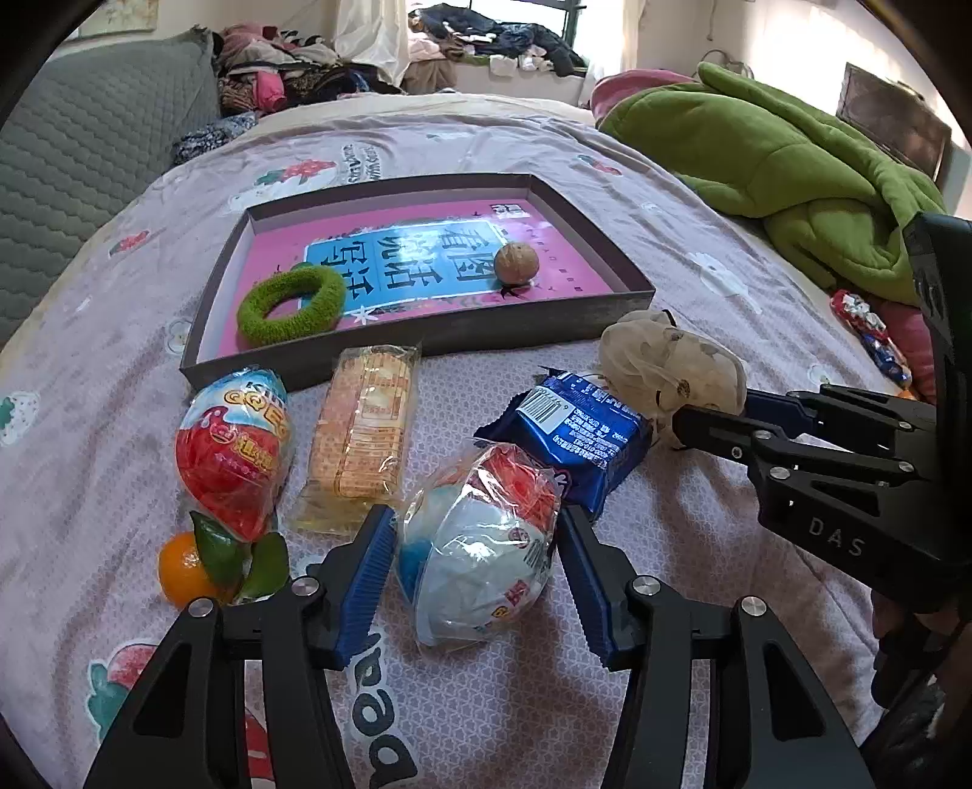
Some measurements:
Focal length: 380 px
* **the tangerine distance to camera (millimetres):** 103
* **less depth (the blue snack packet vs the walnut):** blue snack packet
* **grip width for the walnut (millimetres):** 31
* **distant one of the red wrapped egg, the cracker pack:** cracker pack
